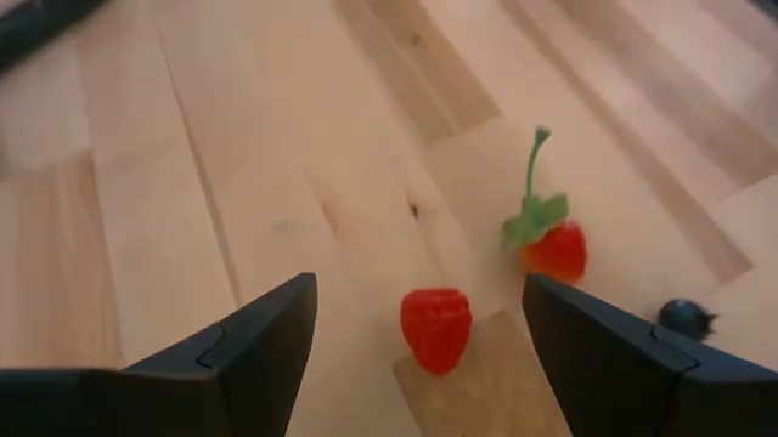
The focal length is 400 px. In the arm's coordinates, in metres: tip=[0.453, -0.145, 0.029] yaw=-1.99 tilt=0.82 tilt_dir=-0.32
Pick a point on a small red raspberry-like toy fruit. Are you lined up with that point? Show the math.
Small red raspberry-like toy fruit: pixel (434, 327)
Going straight down, the gripper lands at: (429, 303)
Offset right in the picture ≈ 0.001 m
Offset up in the picture ≈ -0.007 m
Picture right, in the arm's axes = (cos(yaw), sin(yaw)) = (cos(-1.99), sin(-1.99)) = (-0.407, -0.913)
Picture up, in the arm's axes = (-sin(yaw), cos(yaw)) = (0.913, -0.407)
Move = offset right × picture right + offset up × picture up = 0.001 × (-0.407, -0.913) + (-0.007) × (0.913, -0.407) = (-0.007, 0.002) m
New position = tip + move = (0.453, -0.145) + (-0.007, 0.002) = (0.446, -0.143) m
Distance to move = √((-0.007)² + 0.002²) = 0.007 m
Lined up (within 0.02 m)? 0.007 < 0.02, so yes
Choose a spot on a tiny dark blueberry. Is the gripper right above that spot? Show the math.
Tiny dark blueberry: pixel (685, 318)
Going straight down, the gripper lands at: (429, 303)
Offset right in the picture ≈ 0.081 m
Offset up in the picture ≈ -0.004 m
Picture right, in the arm's axes = (cos(yaw), sin(yaw)) = (cos(-1.99), sin(-1.99)) = (-0.407, -0.913)
Picture up, in the arm's axes = (-sin(yaw), cos(yaw)) = (0.913, -0.407)
Move = offset right × picture right + offset up × picture up = 0.081 × (-0.407, -0.913) + (-0.004) × (0.913, -0.407) = (-0.037, -0.072) m
New position = tip + move = (0.453, -0.145) + (-0.037, -0.072) = (0.416, -0.217) m
Distance to move = √((-0.037)² + (-0.072)²) = 0.081 m
Lined up (within 0.02 m)? 0.081 ≥ 0.02, so no
